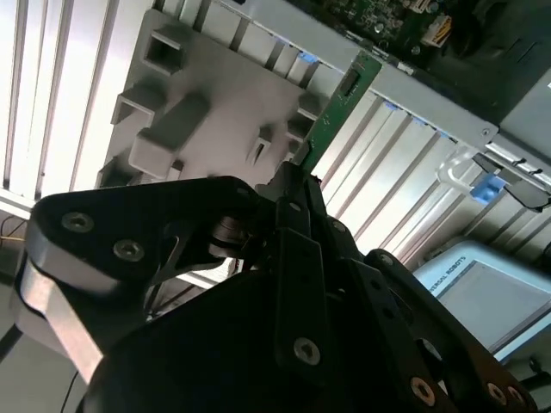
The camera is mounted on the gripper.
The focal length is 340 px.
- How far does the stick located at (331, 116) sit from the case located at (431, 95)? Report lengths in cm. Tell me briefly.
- ~7.1 cm
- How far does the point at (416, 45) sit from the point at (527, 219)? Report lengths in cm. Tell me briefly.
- ~27.7 cm
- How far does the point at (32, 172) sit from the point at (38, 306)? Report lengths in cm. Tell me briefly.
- ~43.7 cm
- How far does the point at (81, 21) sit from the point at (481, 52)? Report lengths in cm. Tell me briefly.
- ~36.1 cm
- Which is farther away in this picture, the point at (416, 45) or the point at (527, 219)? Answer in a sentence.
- It's the point at (527, 219).
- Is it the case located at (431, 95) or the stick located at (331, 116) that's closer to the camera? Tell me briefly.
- Looks like the stick.
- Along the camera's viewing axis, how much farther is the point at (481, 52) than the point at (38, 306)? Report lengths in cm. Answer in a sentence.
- It's 17.4 cm farther away.
